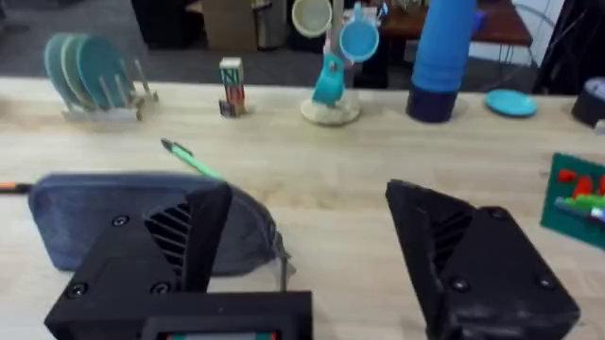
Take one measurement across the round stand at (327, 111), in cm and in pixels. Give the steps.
Physical span ≈ 9.7 cm
Edge pixels: (302, 113), (360, 110)
Span in pixels = √((360 - 302)² + (113 - 110)²) = 58 px
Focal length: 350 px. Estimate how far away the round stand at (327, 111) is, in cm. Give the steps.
Depth = focal length · physical span / span in pixels = 350 · 9.7 / 58 = 58.5 cm
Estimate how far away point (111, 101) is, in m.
0.56
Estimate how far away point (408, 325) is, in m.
0.30
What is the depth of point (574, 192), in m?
0.41
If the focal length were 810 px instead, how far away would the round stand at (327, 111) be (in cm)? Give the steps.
Depth = focal length · physical span / span in pixels = 810 · 9.7 / 58 = 135.5 cm
